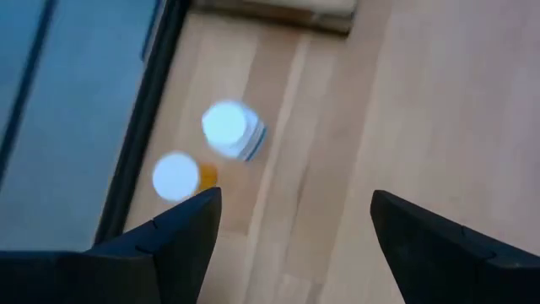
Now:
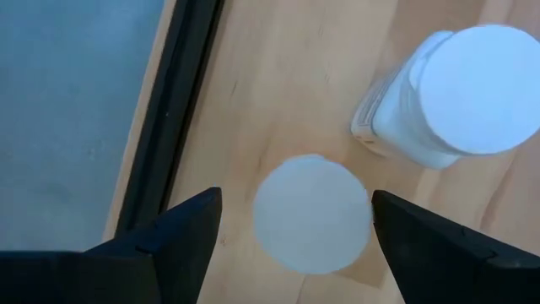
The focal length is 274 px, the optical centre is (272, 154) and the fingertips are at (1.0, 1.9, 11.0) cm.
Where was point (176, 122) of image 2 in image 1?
[139, 144]
